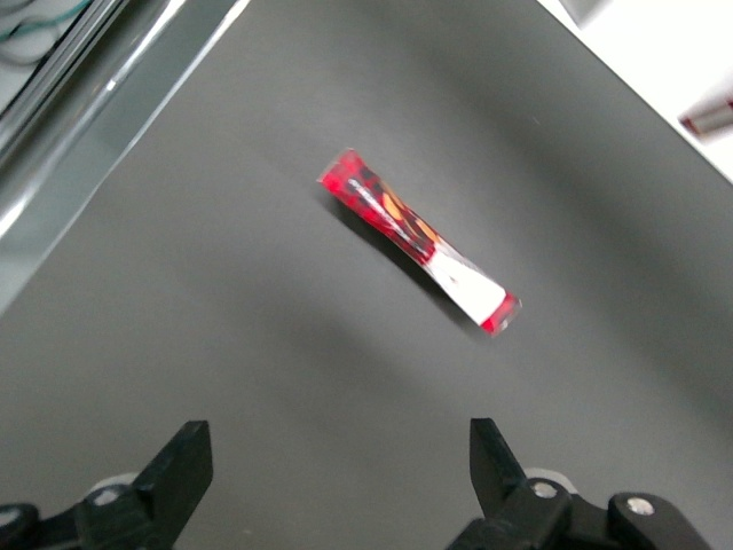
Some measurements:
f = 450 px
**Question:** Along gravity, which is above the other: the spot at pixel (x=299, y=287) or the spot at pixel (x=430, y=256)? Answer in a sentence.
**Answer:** It's the spot at pixel (x=430, y=256).

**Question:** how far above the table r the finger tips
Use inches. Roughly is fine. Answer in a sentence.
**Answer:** The tips are 14 inches up.

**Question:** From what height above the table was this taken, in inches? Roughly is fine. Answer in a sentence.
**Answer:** The camera is at 20 inches.

